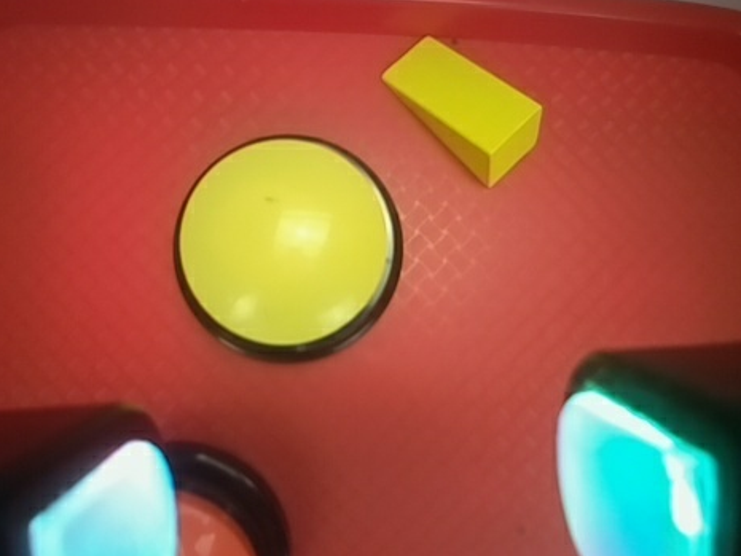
which direction does the small yellow wedge block at pixel (x=482, y=118) need to be dragged to reach the yellow button at pixel (x=290, y=234), right or left?
1: left
2: right
1
Toward the yellow button at pixel (x=290, y=234) in the image: is the small yellow wedge block at pixel (x=482, y=118) moved up or down?
1: up
2: down
2
